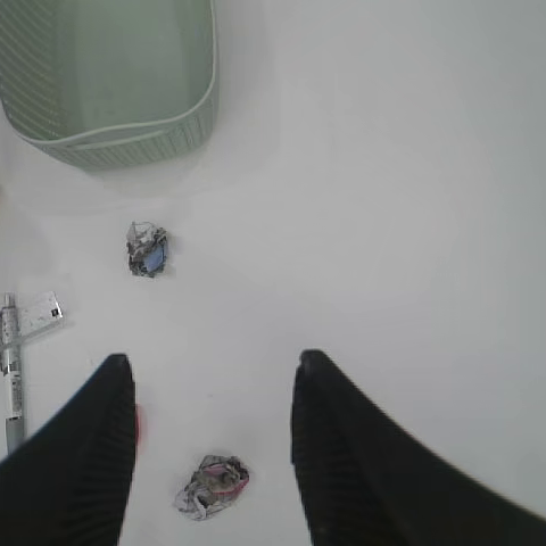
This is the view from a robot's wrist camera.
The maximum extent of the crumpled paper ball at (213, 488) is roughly 2.0 in.
